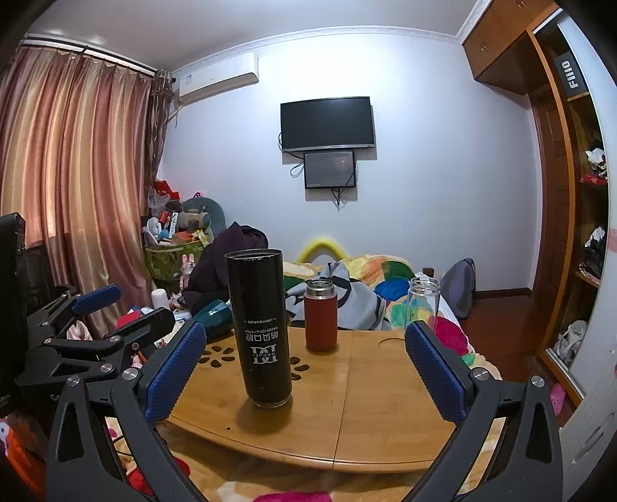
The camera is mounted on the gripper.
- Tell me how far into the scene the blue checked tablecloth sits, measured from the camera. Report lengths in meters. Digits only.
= Not found
- Between the red flask and the point at 449,97, what's closest to the camera?
= red flask
